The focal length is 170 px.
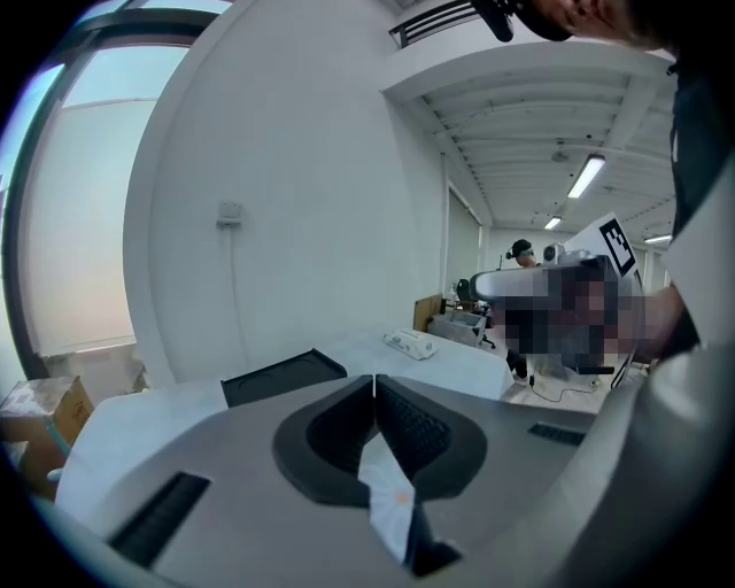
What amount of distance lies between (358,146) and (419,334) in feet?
3.561

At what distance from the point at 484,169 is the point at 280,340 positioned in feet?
11.660

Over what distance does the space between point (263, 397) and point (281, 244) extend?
0.576 metres

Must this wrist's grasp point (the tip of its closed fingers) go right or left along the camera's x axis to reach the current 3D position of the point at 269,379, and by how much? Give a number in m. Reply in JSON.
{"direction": "left", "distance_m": 0.231}

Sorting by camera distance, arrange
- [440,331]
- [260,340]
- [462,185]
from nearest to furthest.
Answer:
[260,340]
[440,331]
[462,185]

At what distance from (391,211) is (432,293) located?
108.5 cm

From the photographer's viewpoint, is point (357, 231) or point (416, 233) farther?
point (416, 233)

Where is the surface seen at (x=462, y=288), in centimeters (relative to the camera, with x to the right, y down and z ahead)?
(166.0, -5.0, 290.4)

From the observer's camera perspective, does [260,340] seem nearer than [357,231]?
Yes

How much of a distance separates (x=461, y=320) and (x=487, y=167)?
2.515 meters

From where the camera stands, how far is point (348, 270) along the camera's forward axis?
942mm

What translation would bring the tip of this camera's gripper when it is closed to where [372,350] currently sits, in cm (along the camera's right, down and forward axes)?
(0.2, 16.3, 50.1)

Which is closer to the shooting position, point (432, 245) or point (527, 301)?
point (527, 301)

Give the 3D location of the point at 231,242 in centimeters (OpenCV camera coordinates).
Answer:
(-49.5, -17.4, 51.1)

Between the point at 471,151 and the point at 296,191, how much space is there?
2.623 metres

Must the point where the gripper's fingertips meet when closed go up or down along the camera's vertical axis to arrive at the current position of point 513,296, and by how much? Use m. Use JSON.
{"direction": "up", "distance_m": 0.049}

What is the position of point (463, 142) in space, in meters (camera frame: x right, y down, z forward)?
(1.240, -1.979, 1.712)

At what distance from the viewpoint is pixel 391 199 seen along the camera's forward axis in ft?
3.738

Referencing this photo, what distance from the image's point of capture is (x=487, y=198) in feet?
10.709

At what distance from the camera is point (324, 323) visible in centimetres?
86.4

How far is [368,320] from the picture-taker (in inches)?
44.03

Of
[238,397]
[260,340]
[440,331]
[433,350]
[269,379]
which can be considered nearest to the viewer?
[238,397]

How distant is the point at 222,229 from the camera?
0.479 metres

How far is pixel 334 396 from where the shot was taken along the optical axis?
81 millimetres

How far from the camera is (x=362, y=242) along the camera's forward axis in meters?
0.993

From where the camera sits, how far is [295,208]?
26.42 inches

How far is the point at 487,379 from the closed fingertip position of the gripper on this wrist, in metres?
0.504
